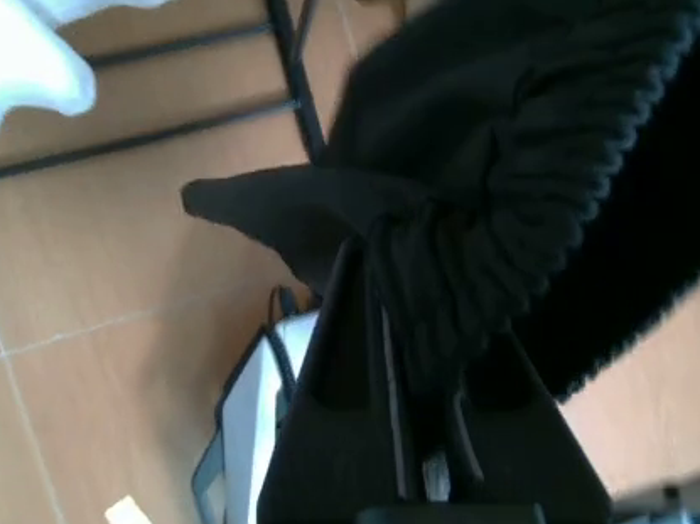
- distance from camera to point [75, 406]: 106.6 cm.
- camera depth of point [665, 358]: 135.5 cm.
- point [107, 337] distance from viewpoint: 108.4 cm.
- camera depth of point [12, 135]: 106.0 cm.
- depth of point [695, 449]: 137.7 cm.
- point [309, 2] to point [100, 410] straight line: 84.0 cm.
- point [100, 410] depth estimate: 107.6 cm.
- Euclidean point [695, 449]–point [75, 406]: 145.6 cm.
